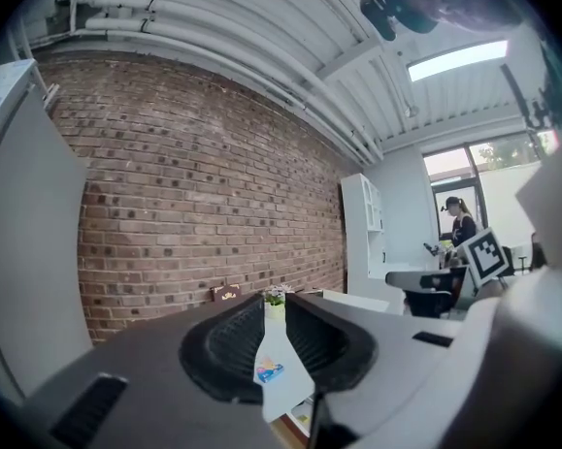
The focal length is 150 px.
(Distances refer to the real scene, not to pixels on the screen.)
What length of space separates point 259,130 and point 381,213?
2413 mm

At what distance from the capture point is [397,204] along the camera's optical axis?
2.167 m

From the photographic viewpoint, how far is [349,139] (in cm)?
189.6

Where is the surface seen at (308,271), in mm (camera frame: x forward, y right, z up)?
(1231, 236, -404)

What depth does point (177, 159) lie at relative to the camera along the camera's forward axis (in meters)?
0.645

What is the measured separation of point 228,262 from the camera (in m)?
0.796

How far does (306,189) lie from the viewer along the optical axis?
52.36 inches

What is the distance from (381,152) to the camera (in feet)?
7.249

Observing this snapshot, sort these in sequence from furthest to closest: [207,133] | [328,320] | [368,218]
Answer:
[368,218], [207,133], [328,320]

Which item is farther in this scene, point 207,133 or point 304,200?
point 304,200

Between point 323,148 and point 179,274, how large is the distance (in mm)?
1918

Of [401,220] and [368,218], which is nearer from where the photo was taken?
[368,218]

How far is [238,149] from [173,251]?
2.464 ft

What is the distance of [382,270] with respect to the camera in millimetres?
1599

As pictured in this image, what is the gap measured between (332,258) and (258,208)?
0.995 meters

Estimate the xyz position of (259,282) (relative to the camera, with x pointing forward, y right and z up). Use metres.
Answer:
(0.913, -0.136, -0.382)

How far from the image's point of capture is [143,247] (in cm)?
51.7

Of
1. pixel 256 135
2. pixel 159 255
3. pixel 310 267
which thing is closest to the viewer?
pixel 159 255

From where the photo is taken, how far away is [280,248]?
3.454 feet

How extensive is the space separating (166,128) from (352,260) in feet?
6.491

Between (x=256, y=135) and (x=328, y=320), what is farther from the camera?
(x=256, y=135)

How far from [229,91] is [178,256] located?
127.0cm

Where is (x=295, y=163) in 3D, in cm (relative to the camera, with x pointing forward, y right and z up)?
(127.6, 13.7, 56.1)
